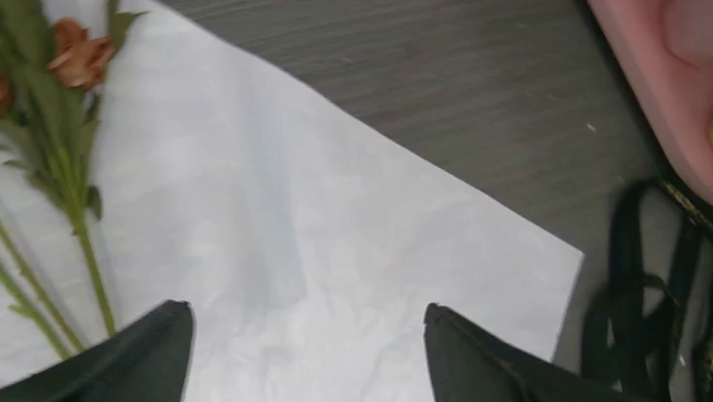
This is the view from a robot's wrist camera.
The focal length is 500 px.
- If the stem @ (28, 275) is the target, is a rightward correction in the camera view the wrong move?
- Yes
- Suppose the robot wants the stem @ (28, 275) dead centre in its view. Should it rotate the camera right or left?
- Left
